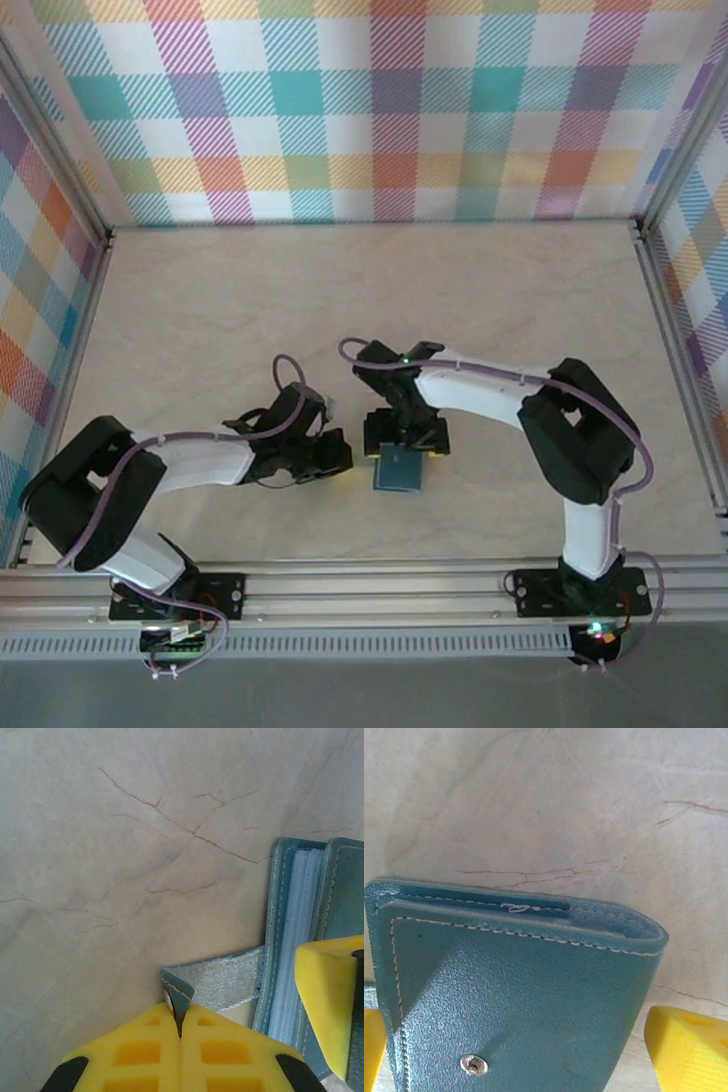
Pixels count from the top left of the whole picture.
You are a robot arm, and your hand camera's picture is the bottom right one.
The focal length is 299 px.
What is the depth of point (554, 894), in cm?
8.3
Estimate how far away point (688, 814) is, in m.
0.07
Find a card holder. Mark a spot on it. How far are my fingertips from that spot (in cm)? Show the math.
Where the fingertips would meet: pixel (513, 1023), depth: about 9.3 cm
Card holder: pixel (520, 985), depth: about 7.6 cm
Forward = object depth - fingertip depth = 7.6 - 9.3 = -1.7 cm
Right of the fingertips: about 0.1 cm
Down from the fingertips: about -1.6 cm
Distance = sqrt(forward^2 + right^2 + down^2) = sqrt((-1.7)^2 + 0.1^2 + (-1.6)^2) = 2.3 cm
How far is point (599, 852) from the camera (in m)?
0.08
